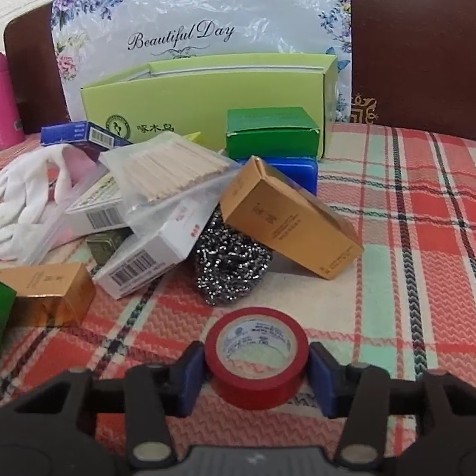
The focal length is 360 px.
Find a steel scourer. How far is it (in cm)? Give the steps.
Position in the image: (230, 261)
Edges: (199, 291), (245, 235)
Span in the image = √((245 − 199)² + (291 − 235)²) = 72 px
Physical span ≈ 4.0 cm
Distance from the camera = focal length × physical span / span in the image = 360 × 4.0 / 72 = 20.0 cm
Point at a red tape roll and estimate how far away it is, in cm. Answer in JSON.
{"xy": [257, 361], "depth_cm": 13.8}
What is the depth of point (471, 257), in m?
0.22
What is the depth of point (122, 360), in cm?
16.8
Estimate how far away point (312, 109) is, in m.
0.30
